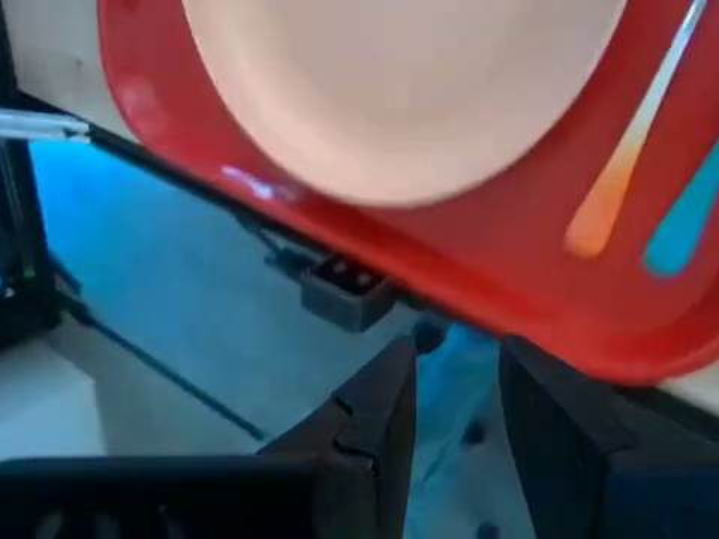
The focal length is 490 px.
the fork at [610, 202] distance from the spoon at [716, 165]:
5 centimetres.
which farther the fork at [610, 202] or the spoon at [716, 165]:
The fork.
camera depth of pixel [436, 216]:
29 centimetres.
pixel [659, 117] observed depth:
21 centimetres.
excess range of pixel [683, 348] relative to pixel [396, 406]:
15 centimetres.
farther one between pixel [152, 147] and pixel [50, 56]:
Pixel [50, 56].
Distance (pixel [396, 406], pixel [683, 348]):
22 centimetres.
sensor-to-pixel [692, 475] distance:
4 centimetres.
